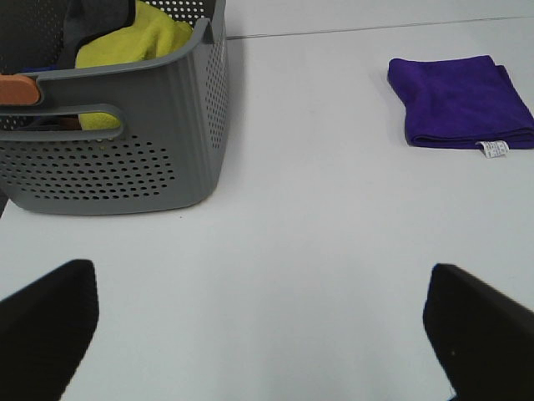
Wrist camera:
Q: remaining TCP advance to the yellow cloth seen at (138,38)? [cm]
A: 34.8
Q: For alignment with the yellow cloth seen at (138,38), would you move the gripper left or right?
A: left
